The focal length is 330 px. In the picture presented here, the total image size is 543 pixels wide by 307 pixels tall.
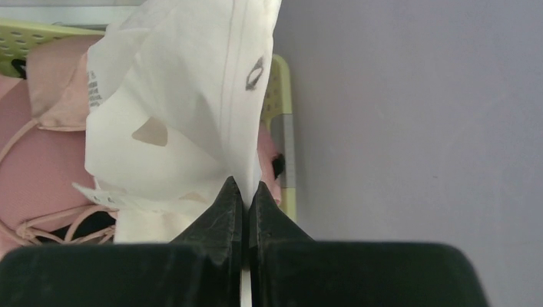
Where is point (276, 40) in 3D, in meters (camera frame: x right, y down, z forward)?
(0.006, -0.129, 0.375)

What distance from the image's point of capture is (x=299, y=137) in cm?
37.6

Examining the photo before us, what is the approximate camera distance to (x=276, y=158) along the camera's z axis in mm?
359

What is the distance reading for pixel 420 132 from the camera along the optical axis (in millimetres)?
243

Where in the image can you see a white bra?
(178, 97)

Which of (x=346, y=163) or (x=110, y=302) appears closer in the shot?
(x=110, y=302)

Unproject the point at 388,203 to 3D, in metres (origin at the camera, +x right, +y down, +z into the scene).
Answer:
(0.097, 0.041, 0.282)

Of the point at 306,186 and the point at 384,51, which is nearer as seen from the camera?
the point at 384,51

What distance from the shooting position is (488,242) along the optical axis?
0.217m

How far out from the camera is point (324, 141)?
1.108 feet

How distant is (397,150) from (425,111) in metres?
0.040

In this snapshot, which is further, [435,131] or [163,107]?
[435,131]

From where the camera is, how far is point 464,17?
20.1 cm

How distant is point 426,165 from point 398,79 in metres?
0.066

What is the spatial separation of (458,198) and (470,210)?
0.010 metres

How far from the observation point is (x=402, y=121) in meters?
0.254

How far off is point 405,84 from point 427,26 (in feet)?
0.135

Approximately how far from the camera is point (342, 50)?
0.957 feet
